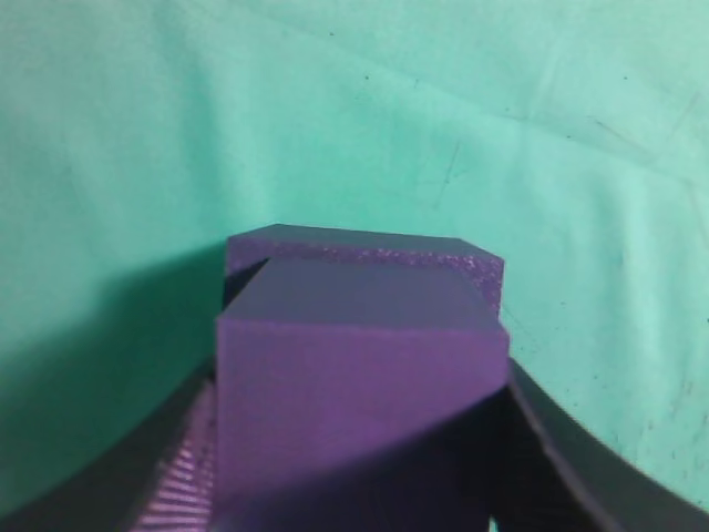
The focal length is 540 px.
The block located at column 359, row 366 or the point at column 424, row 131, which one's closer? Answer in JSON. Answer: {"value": "block located at column 359, row 366"}
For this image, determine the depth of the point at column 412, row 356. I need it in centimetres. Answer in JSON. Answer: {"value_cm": 9.6}
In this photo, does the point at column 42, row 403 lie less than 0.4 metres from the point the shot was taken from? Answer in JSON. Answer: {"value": true}
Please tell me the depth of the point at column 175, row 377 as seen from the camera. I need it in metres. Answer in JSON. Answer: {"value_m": 0.246}
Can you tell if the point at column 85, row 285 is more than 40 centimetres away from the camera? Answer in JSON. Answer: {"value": false}
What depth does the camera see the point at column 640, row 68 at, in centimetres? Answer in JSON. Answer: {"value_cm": 22.7}
